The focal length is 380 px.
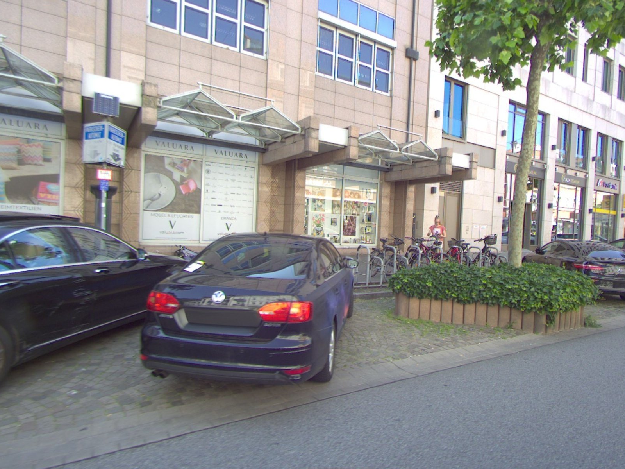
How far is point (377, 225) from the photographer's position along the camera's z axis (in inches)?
627

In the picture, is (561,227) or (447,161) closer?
(447,161)

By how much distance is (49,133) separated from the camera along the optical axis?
1042 cm

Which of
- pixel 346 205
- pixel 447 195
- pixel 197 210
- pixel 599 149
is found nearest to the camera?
pixel 197 210

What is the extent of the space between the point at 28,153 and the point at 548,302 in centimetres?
1223

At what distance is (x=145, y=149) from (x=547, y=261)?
10.9m

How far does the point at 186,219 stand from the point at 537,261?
985cm

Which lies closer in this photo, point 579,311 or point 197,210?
point 579,311

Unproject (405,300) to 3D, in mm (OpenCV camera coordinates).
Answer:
(1631, 1111, 6637)

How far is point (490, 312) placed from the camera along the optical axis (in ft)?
20.6

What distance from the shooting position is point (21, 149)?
10179 mm

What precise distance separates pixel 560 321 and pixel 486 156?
579 inches

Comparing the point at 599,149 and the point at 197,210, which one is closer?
the point at 197,210

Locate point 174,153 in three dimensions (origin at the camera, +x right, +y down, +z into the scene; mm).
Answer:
(-4202, -2372, 12022)

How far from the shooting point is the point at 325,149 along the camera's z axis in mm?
12095

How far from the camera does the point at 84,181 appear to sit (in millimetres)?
11341

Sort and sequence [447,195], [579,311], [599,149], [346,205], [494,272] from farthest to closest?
[599,149]
[447,195]
[346,205]
[579,311]
[494,272]

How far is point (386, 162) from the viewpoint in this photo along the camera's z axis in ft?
50.5

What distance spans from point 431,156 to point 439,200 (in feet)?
17.0

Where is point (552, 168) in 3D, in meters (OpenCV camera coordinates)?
(14.51, -3.85, 22.50)

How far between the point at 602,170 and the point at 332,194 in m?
22.0

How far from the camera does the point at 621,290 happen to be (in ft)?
28.0

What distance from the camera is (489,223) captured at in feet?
64.1
